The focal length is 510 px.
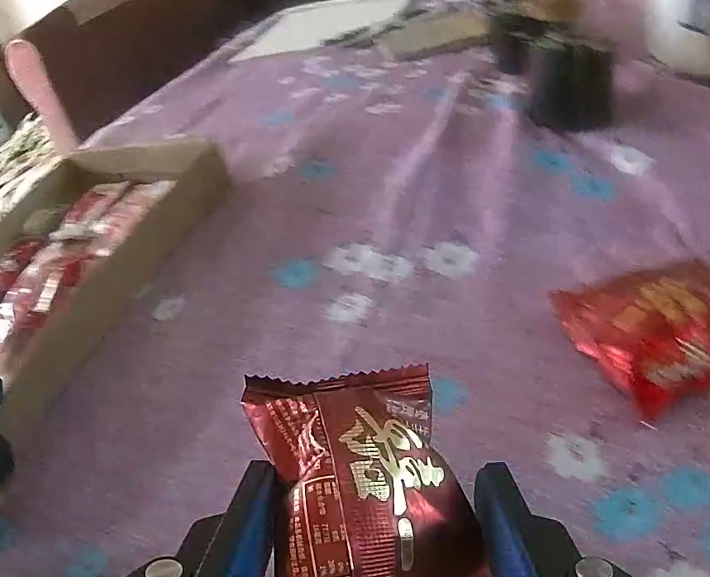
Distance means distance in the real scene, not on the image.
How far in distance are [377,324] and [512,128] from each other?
179 mm

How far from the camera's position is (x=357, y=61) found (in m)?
0.472

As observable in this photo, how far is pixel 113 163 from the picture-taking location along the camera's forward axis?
390mm

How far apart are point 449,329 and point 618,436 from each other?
0.084 metres

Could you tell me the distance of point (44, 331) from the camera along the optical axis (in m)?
0.230

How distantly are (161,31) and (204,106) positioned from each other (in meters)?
1.114

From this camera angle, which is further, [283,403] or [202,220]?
[202,220]

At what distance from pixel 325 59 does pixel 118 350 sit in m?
0.376

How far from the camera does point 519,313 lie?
21.0 cm

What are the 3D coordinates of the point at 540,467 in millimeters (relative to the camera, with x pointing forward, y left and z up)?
(160, -64, -61)

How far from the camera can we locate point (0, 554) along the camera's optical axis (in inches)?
7.04

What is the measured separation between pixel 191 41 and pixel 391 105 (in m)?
1.334

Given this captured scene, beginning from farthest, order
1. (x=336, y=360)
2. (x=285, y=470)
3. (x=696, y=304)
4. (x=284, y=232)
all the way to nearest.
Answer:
(x=284, y=232) → (x=336, y=360) → (x=696, y=304) → (x=285, y=470)

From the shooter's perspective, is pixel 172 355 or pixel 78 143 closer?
pixel 172 355

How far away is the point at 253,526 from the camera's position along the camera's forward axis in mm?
90

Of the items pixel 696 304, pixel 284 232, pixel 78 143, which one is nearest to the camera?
pixel 696 304

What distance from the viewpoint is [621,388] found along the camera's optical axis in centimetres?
16.9

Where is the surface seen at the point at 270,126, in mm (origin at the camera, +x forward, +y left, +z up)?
(400, 69, 133)

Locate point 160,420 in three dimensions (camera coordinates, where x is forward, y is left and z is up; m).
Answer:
(0.215, 0.089, -0.058)

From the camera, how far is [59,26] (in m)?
1.047

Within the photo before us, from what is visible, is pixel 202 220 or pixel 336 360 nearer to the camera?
pixel 336 360

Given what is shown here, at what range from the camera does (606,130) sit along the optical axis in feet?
0.961

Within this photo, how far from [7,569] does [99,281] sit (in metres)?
0.160
